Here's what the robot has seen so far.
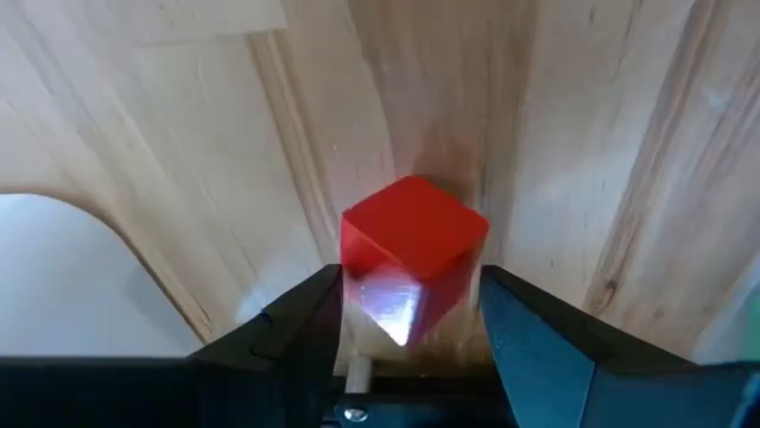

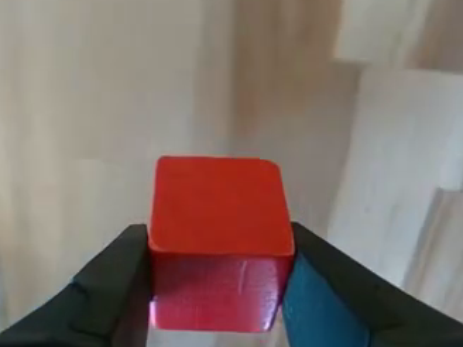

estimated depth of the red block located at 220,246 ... 89 mm
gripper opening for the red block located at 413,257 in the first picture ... 39 mm
